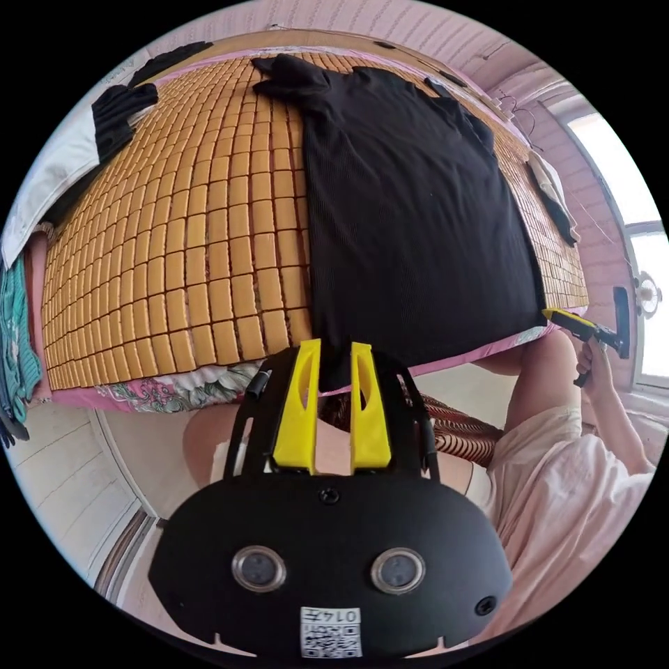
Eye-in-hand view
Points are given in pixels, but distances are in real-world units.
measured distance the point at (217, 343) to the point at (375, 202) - 22.6 cm
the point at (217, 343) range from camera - 16.4 cm
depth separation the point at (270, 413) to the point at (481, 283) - 15.4 cm
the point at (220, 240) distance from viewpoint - 16.1 cm
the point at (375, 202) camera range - 18.9 cm
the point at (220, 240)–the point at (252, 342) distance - 11.0 cm
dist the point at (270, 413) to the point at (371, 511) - 5.2 cm
